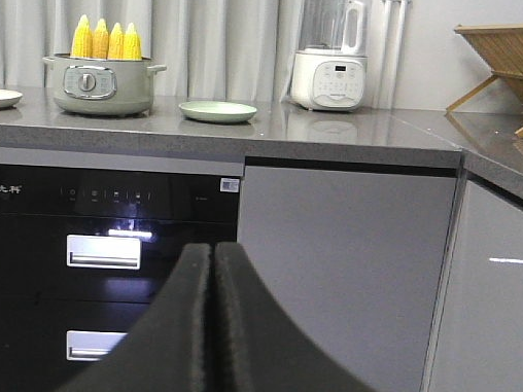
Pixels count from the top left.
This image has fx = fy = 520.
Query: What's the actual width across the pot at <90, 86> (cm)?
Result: 12.0 centimetres
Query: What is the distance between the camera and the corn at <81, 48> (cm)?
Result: 127.6 centimetres
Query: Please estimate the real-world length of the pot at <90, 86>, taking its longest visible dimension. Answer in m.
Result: 0.236 metres
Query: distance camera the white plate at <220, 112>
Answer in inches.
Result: 47.2 inches
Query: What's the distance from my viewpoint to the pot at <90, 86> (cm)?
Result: 115.1 centimetres
